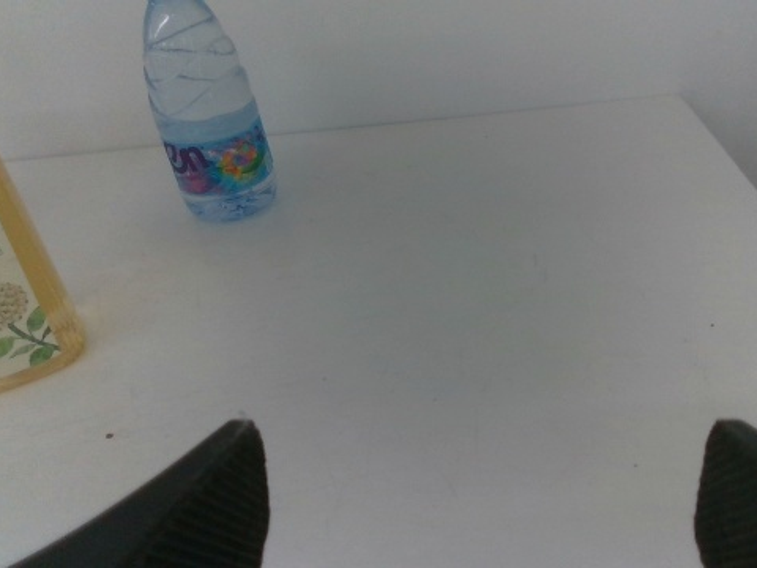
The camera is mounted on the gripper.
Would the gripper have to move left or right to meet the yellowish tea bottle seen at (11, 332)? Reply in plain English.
Pretty sure it's left.
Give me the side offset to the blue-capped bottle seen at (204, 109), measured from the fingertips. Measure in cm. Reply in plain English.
About 15.9 centimeters left, I think.
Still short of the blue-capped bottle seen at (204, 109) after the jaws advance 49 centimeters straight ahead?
no
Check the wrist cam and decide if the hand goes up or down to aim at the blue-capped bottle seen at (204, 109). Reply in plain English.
Direction: up.
